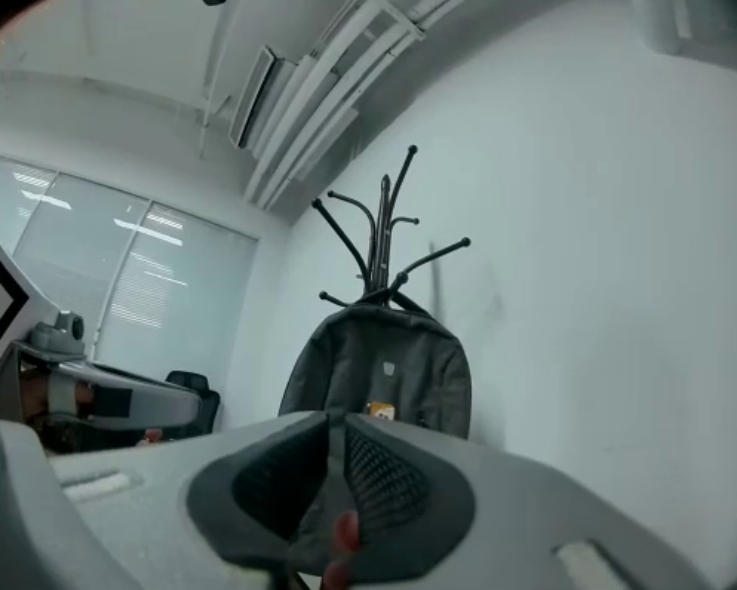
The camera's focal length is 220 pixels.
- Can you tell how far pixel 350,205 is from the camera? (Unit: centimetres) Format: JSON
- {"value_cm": 135.4}
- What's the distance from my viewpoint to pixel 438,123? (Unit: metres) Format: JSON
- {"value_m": 0.927}
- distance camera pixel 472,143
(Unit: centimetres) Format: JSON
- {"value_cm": 73.6}
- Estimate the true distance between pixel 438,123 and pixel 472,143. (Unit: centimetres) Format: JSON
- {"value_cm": 31.7}
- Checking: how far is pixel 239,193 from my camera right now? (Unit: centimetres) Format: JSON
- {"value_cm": 200.8}
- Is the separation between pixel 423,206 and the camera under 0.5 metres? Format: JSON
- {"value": false}
